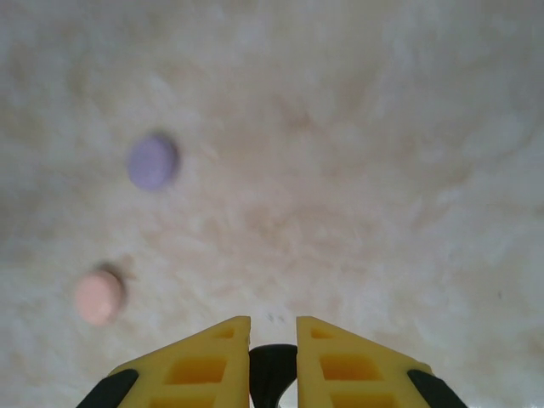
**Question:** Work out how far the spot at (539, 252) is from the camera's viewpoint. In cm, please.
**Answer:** Along the camera's viewing axis, the spot at (539, 252) is 20.0 cm out.

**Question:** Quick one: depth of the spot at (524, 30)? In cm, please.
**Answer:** The camera sees the spot at (524, 30) at a depth of 21.4 cm.

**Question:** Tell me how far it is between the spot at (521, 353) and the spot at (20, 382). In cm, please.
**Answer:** The vector from the spot at (521, 353) to the spot at (20, 382) has a length of 45.9 cm.

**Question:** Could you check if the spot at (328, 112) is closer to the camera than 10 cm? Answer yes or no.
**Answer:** no

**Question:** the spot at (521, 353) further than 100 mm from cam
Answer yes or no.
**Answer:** yes

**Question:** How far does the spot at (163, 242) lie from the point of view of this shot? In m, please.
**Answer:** The distance between the lens and the spot at (163, 242) is 0.303 m.

